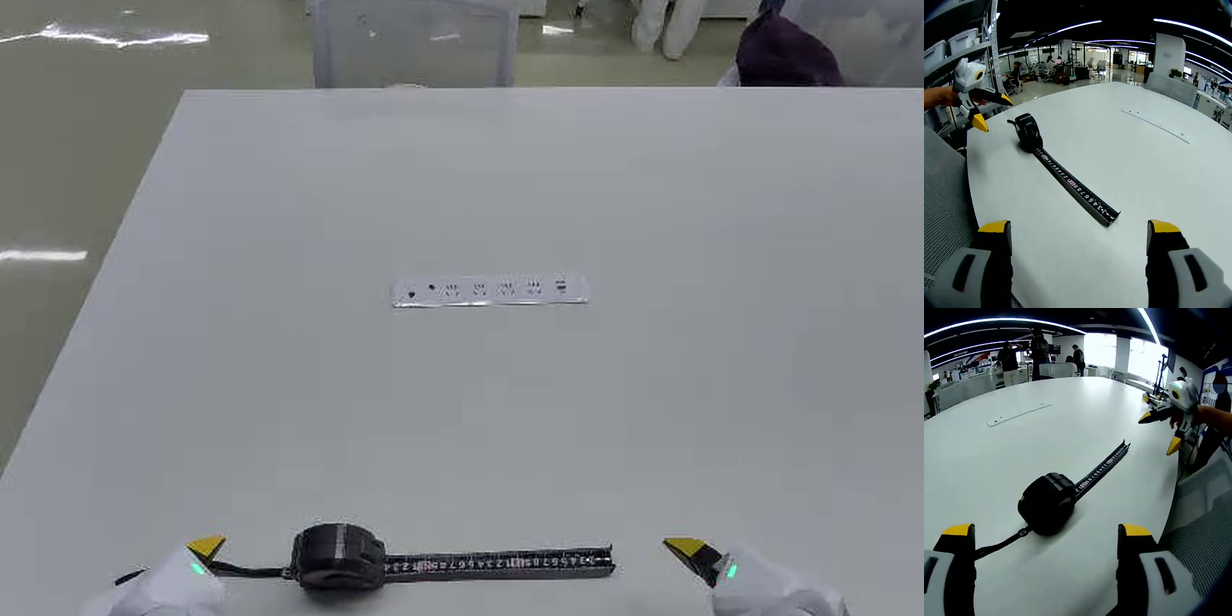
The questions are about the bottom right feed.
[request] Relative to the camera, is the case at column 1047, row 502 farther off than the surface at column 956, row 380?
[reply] no
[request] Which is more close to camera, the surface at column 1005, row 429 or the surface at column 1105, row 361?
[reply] the surface at column 1005, row 429
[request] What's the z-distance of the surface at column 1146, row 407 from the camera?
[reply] about 33.4 in
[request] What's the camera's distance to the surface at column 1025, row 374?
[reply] about 104.6 in
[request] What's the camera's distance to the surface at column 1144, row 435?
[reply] about 19.2 in
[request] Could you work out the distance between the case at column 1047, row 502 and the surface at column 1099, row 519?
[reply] about 4.6 in
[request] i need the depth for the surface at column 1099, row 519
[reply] about 8.8 in
